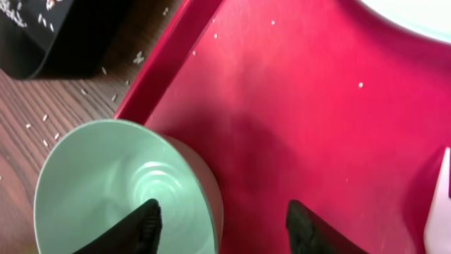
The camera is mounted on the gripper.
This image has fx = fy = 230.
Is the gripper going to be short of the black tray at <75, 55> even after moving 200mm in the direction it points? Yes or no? no
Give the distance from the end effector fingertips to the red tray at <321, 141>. Distance is 71mm.
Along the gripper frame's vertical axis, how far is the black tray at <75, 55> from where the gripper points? Go 51mm up.
